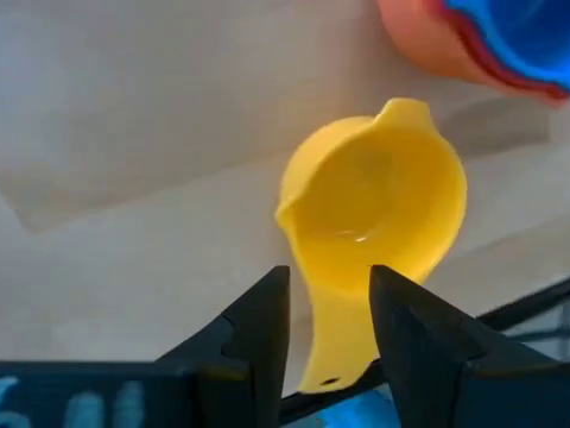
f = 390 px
Q1. Find the distance between the flat handle at (340, 345) and the camera. I need it in centimetres.
A1. 16.8

Q2. closer to camera: the yellow measuring cup at (374, 208) or the spot at (412, 350)?
A2. spot at (412, 350)

Q3. Is the spot at (461, 65) nearer to the camera than the spot at (94, 246), or the other way round?
A3. spot at (461, 65)

